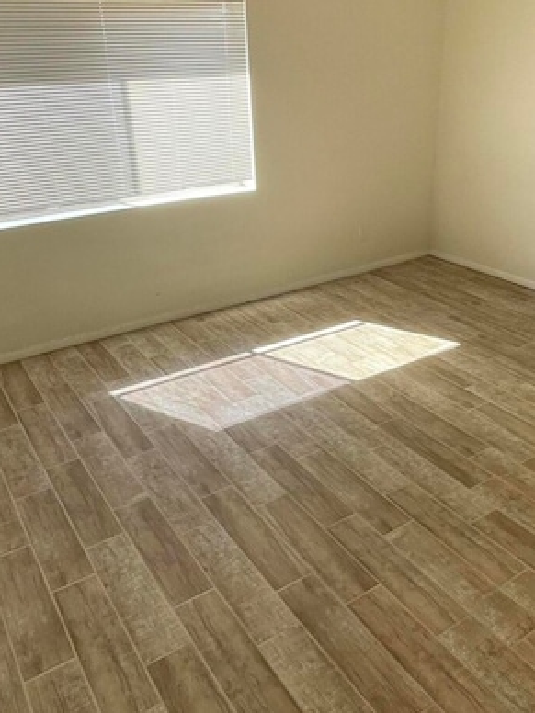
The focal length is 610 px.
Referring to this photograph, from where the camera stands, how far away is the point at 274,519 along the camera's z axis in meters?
2.31

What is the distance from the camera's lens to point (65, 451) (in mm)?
2773

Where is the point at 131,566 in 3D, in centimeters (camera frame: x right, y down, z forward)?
(-45, 71, 216)

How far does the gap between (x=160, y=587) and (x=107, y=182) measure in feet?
7.53

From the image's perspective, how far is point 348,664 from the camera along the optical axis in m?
1.77

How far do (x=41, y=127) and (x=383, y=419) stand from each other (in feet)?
7.44

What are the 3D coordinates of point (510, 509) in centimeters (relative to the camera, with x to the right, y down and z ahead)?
(92, 57, 228)

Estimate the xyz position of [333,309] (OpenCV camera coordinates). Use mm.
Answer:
(453, -323, 4027)

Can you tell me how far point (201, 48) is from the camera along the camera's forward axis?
3.44 metres

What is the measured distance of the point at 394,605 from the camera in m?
1.93

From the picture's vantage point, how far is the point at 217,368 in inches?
133

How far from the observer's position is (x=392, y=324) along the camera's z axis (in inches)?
150

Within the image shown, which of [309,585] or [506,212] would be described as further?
[506,212]

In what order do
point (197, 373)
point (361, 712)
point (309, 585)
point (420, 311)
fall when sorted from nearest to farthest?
1. point (361, 712)
2. point (309, 585)
3. point (197, 373)
4. point (420, 311)

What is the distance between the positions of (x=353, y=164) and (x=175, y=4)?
159 centimetres

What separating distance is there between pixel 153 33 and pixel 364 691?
3215 millimetres

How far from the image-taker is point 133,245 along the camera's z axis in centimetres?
366

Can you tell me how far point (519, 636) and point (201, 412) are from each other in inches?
66.1

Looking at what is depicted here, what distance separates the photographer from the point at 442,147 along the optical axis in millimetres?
4580

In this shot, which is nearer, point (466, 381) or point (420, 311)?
point (466, 381)

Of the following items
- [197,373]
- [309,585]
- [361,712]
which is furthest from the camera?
[197,373]

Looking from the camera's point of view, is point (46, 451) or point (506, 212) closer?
point (46, 451)

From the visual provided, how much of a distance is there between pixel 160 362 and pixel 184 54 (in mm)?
1736
